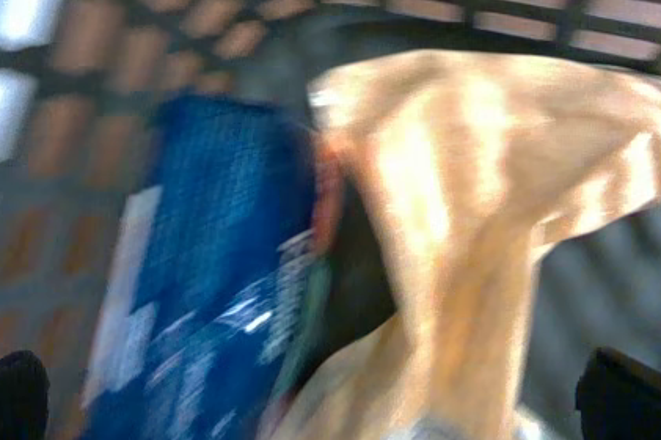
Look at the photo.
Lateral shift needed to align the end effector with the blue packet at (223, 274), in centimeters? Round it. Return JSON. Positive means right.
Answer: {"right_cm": -4}
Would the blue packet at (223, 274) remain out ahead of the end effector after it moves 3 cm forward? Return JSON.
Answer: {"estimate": true}
